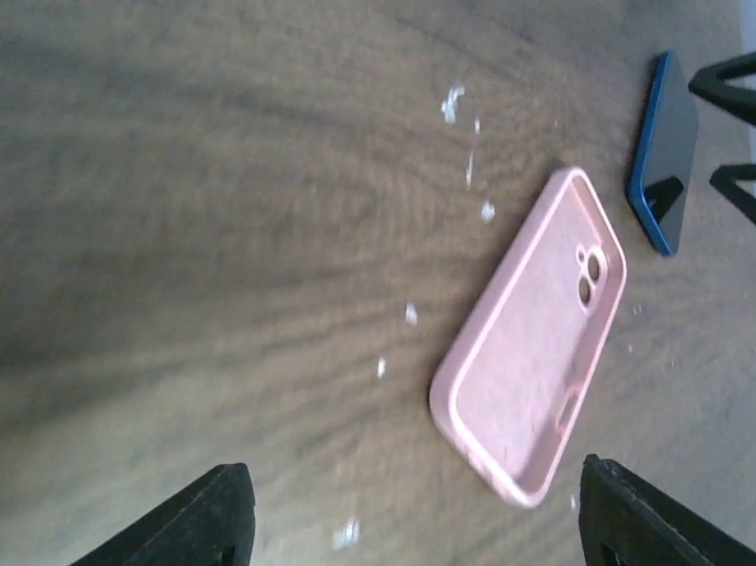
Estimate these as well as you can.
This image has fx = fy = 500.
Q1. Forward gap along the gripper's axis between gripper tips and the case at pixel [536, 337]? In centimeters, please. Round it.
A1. Moving straight along its axis, the tool tip reaches the level of the case at pixel [536, 337] after 13 centimeters.

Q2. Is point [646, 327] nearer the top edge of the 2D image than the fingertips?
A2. Yes.

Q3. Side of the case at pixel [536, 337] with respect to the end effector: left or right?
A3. Aligning the TCP with the case at pixel [536, 337] requires a shift to the right.

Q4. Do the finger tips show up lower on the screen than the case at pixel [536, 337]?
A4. Yes.

